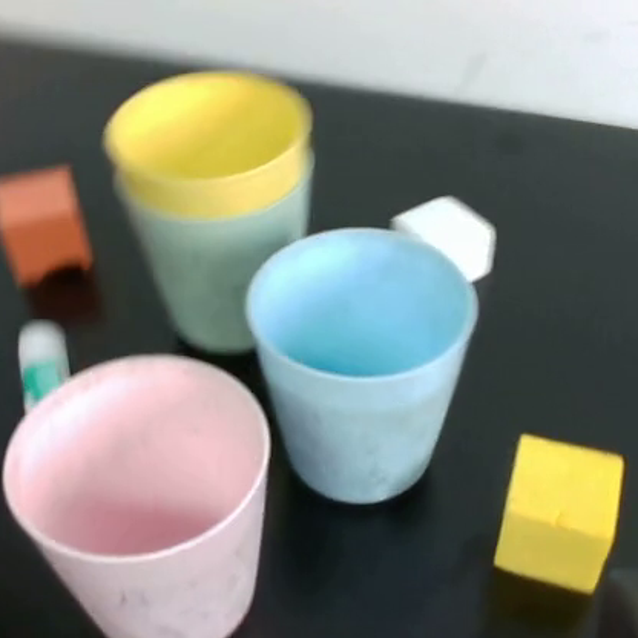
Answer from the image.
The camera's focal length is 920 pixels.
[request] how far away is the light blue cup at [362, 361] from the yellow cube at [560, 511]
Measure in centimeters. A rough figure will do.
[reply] 11
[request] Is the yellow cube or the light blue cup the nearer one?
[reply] yellow cube
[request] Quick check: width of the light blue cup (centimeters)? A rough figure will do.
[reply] 7
